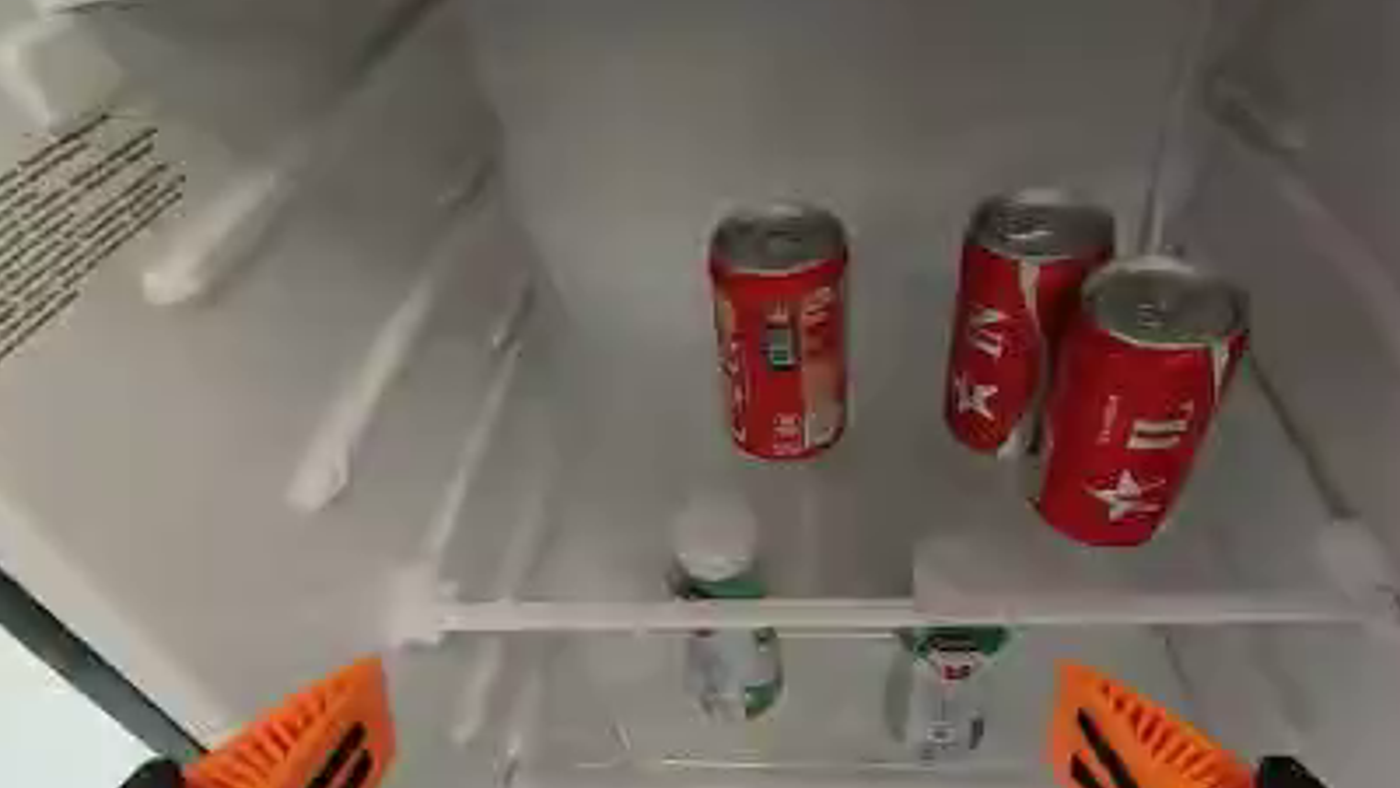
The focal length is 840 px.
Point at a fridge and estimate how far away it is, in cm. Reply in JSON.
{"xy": [180, 85], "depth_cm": 23.6}
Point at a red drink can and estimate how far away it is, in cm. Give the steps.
Location: (1034, 243)
Edge pixels: (964, 442), (1057, 193)
Apparent span = √((1057 - 964)² + (442 - 193)²) = 266 px
Actual span ≈ 11.0 cm
Distance = focal length · actual span / apparent span = 840 · 11.0 / 266 = 34.7 cm
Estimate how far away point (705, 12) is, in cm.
42.7
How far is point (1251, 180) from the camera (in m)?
0.399
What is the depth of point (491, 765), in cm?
45.3
